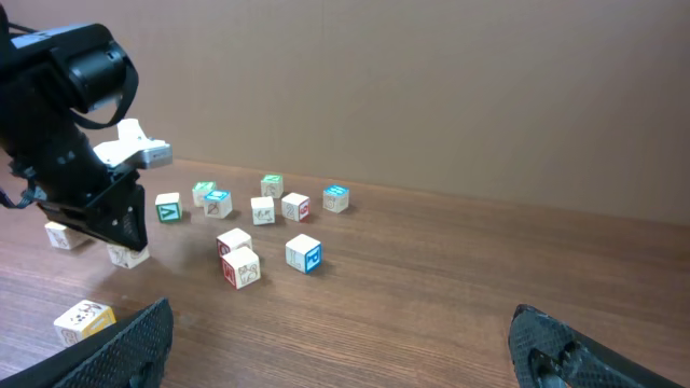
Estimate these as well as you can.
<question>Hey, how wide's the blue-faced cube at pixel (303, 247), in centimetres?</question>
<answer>The blue-faced cube at pixel (303, 247): about 4.5 centimetres.</answer>
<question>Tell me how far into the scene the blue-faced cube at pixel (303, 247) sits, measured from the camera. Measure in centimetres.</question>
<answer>39.8 centimetres from the camera.</answer>
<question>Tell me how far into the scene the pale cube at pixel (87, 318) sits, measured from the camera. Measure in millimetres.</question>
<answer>Depth: 291 millimetres.</answer>
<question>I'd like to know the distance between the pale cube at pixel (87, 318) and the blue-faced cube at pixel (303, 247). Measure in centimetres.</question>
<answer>Roughly 20.6 centimetres.</answer>
